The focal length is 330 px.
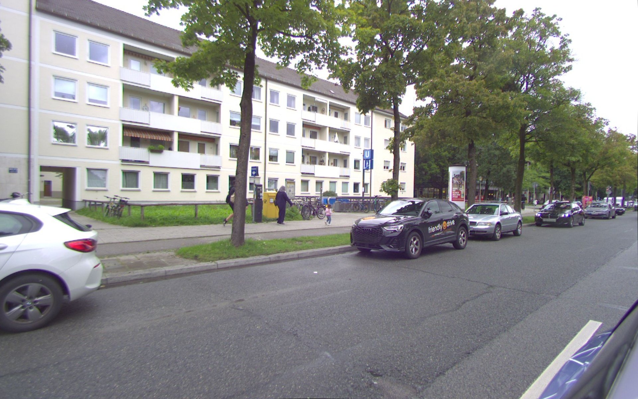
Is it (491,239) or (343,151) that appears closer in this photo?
(491,239)

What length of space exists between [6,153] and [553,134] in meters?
35.1

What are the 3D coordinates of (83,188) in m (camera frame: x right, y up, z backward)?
(-16.33, 0.50, -23.32)

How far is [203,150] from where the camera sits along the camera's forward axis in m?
30.5

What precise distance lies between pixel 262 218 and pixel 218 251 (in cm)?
720

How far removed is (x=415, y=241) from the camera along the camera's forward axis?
8.47 meters

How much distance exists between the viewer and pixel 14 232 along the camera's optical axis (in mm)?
3805

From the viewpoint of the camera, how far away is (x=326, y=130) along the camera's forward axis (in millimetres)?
39207

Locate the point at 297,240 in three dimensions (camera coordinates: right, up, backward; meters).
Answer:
(-0.54, -1.38, -10.63)

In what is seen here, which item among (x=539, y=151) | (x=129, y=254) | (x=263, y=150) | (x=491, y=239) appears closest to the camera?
(x=129, y=254)

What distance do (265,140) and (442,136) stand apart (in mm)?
20675

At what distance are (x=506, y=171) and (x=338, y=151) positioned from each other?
90.1ft

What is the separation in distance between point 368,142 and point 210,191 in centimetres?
2361

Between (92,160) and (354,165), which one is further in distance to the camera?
(354,165)

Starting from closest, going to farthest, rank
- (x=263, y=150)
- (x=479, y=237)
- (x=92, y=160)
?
(x=479, y=237) → (x=92, y=160) → (x=263, y=150)

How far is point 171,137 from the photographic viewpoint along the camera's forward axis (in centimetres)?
2739

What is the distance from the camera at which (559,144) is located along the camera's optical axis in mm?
21629

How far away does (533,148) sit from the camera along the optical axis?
86.9ft

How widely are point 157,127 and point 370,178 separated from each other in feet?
89.5

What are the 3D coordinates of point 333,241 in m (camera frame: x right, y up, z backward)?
(0.60, -1.38, -10.25)

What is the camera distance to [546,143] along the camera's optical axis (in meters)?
22.9

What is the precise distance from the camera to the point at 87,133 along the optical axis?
23366 mm

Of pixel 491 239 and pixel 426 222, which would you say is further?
pixel 491 239
